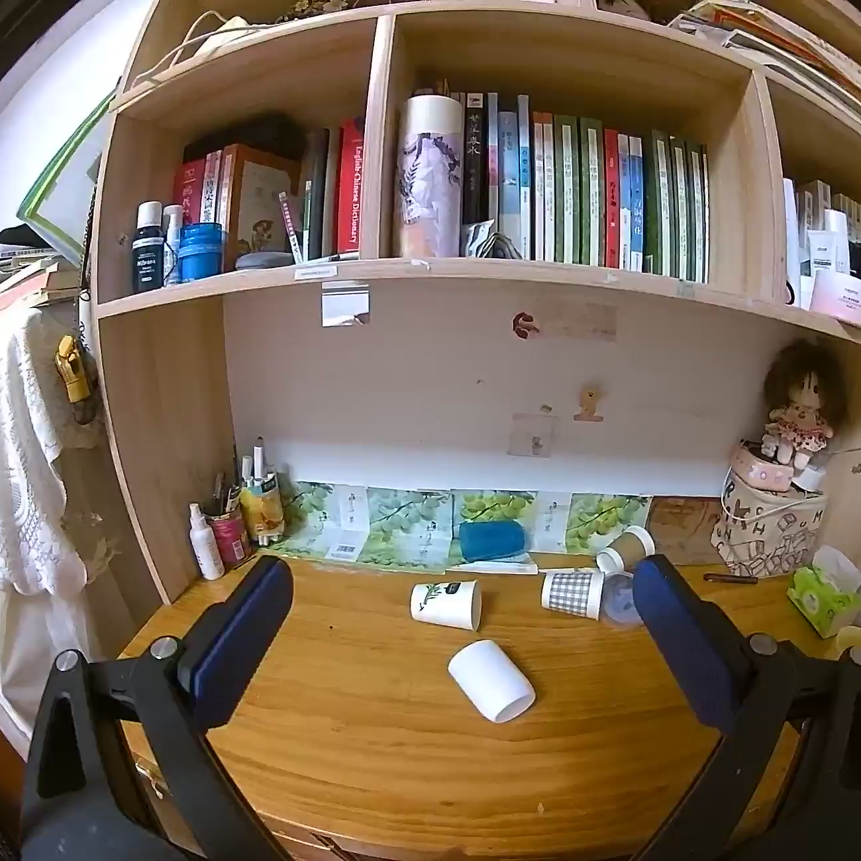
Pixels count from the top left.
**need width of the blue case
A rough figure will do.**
68 mm.

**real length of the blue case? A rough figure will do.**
116 mm.

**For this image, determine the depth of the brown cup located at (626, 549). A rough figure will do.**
610 mm.

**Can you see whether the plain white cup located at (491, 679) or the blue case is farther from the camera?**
The blue case.

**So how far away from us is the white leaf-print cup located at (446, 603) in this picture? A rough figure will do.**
502 mm.

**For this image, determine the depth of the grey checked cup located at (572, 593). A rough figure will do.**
522 mm.

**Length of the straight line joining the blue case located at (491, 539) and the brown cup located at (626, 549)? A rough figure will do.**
227 mm.

